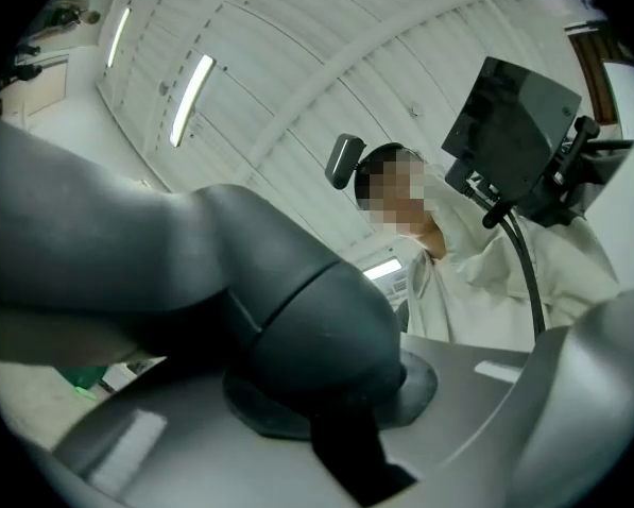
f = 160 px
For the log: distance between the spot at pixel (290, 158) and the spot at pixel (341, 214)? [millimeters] 869
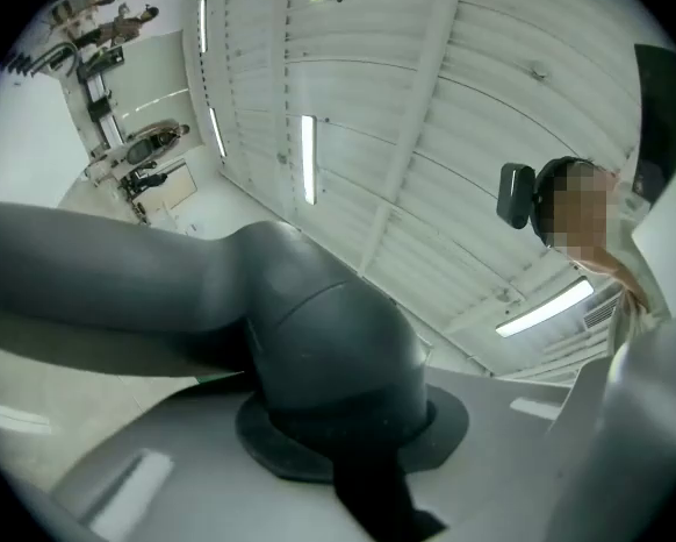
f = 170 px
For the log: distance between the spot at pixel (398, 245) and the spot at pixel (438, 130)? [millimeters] 1430
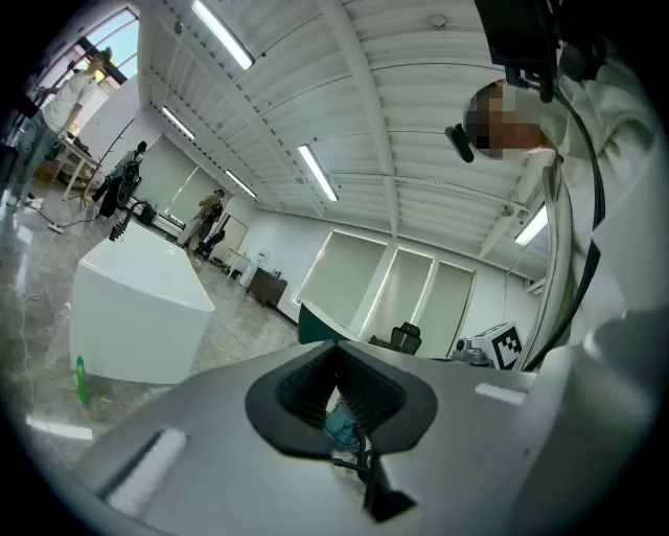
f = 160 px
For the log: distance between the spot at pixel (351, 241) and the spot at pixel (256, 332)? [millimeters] 2727
